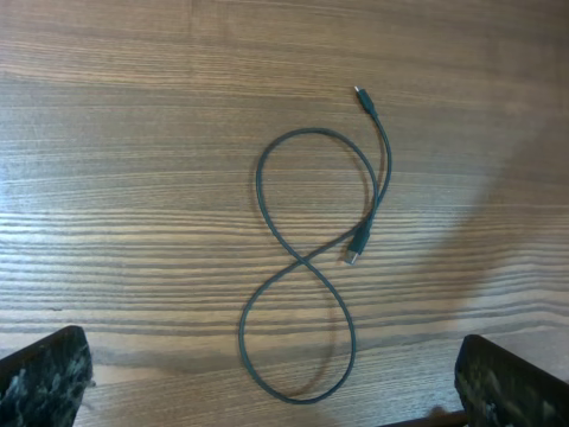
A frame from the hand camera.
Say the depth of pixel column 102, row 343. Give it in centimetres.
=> It's roughly 32.8 centimetres from the lens.
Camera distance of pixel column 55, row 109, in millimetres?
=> I'd say 344 millimetres.
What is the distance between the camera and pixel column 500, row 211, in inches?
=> About 18.0 inches.
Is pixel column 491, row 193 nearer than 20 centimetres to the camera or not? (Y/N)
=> N
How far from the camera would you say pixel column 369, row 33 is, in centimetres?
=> Somewhere near 44.5 centimetres.
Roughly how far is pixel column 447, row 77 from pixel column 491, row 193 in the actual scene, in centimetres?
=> roughly 14.9 centimetres
